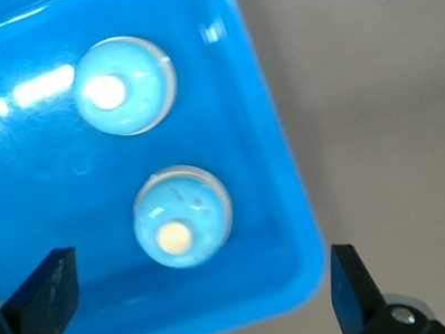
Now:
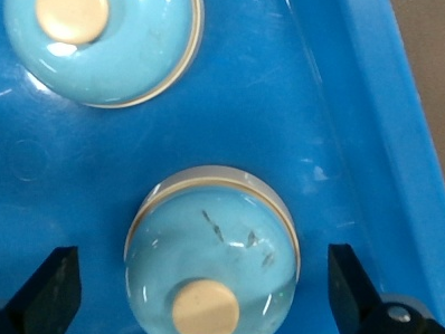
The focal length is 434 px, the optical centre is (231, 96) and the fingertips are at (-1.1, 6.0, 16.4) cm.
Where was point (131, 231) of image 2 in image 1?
[137, 199]
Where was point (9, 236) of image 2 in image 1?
[70, 204]
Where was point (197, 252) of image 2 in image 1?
[170, 209]
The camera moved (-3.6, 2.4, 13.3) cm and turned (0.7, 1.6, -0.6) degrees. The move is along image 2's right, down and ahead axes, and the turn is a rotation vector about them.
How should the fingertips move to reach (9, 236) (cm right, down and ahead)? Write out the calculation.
In image 1: (70, 204)
Lens distortion: small
Without the rotation = (70, 204) rotated by (-0.7, -1.6, 0.6) degrees = (54, 209)
Parallax in x = 54 − 9 = 45 px
Pixels from centre = 54 − 231 = -177 px
Depth = (focal length × move right − pixels from centre × move ahead) / parallax = (434 × (-3.6) − (-177) × 13.3) / 45 = (-1562.4 − (-2354.1)) / 45 = 791.7 / 45 = 17.6 cm
Right of the camera = (x − centre x) × depth / focal length = (9 − 231) × 17.6 / 434 = -9.0 cm
Down from the camera = (y − centre y) × depth / focal length = (236 − 96) × 17.6 / 434 = 5.7 cm
From the fingertips = (right, down, depth) − fingertips = (-9.0, 5.7, 17.6) − (-1.1, 6.0, 16.4) = (-7.9, -0.3, 1.2) cm
Between the fingers? no
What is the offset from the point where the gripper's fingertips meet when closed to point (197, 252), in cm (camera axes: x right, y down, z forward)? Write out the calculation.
In image 1: (170, 209)
Lens distortion: small
Without the rotation = (170, 209) rotated by (-0.7, -1.6, 0.6) degrees = (156, 214)
Parallax in x = 156 − 197 = -41 px
Pixels from centre = 156 − 231 = -75 px
Depth = (focal length × move right − pixels from centre × move ahead) / parallax = (434 × (-3.6) − (-75) × 13.3) / (-41) = (-1562.4 − (-997.5)) / (-41) = -564.9 / (-41) = 13.8 cm
Right of the camera = (x − centre x) × depth / focal length = (197 − 231) × 13.8 / 434 = -1.1 cm
Down from the camera = (y − centre y) × depth / focal length = (252 − 96) × 13.8 / 434 = 5.0 cm
From the fingertips = (right, down, depth) − fingertips = (-1.1, 5.0, 13.8) − (-1.1, 6.0, 16.4) = (0.0, -1.0, -2.6) cm
Between the fingers? maybe
